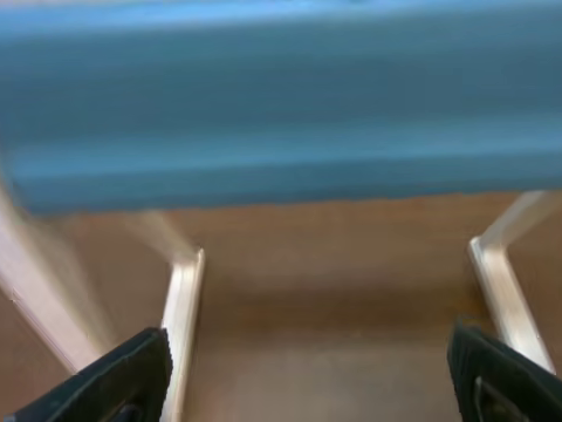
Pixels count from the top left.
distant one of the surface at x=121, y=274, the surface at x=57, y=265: the surface at x=121, y=274
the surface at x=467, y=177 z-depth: 144 mm
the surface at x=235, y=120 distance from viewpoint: 142 mm
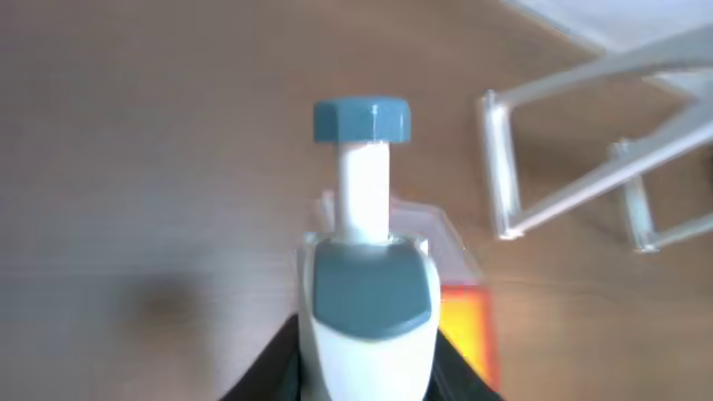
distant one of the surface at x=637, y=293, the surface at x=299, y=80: the surface at x=637, y=293
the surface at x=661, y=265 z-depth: 589 mm
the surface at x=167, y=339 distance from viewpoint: 232 mm
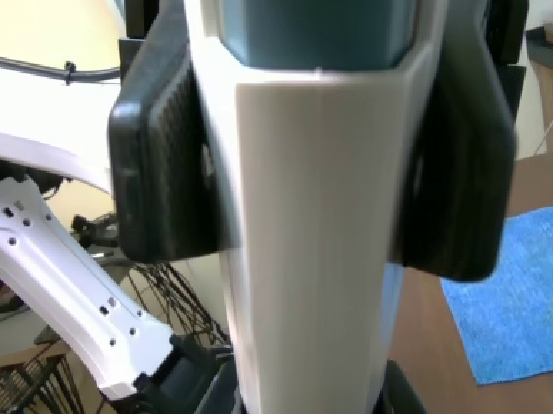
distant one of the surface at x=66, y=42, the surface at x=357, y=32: the surface at x=66, y=42
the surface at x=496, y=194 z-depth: 51 mm
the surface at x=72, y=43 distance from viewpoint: 1654 mm
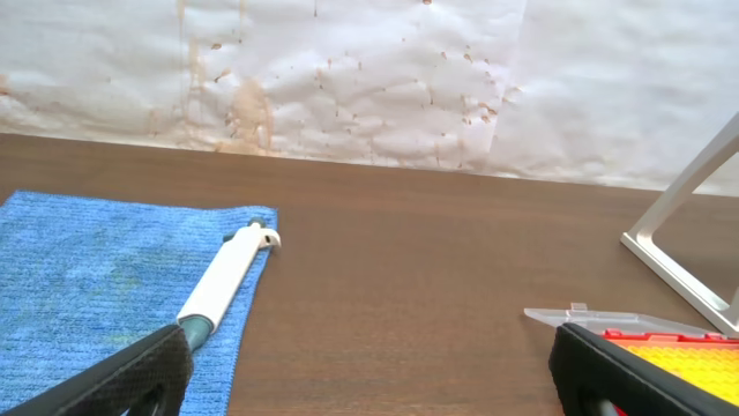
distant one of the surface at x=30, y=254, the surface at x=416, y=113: the surface at x=416, y=113
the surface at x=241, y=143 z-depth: 601 mm
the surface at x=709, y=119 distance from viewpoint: 632 mm
